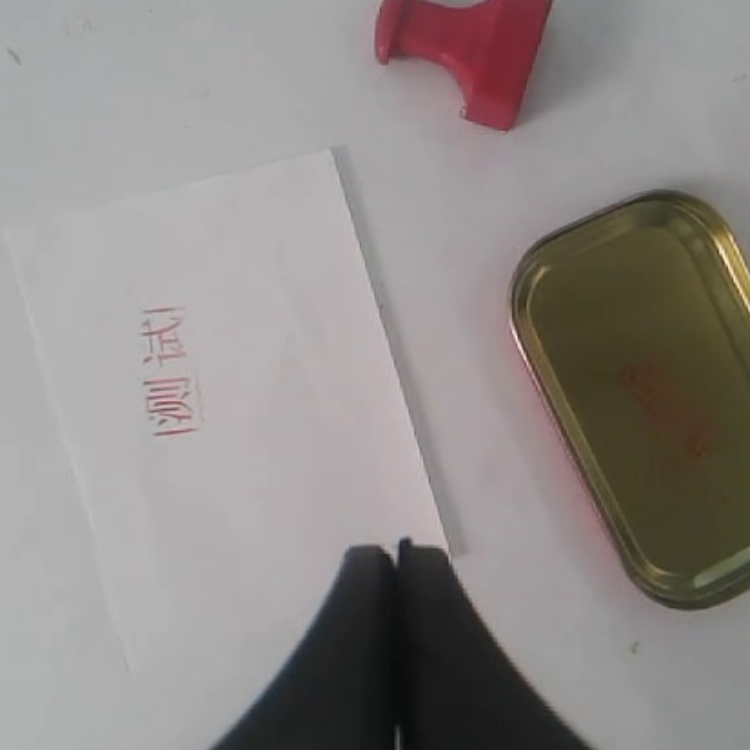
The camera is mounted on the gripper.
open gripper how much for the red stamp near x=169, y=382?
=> 0.6 inches
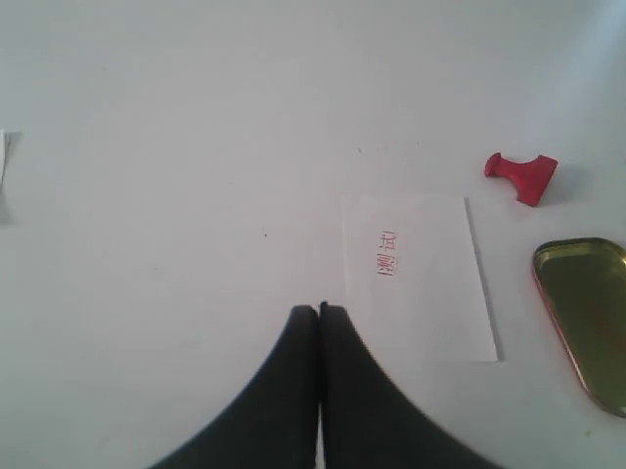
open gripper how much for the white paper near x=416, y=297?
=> 4.1 inches
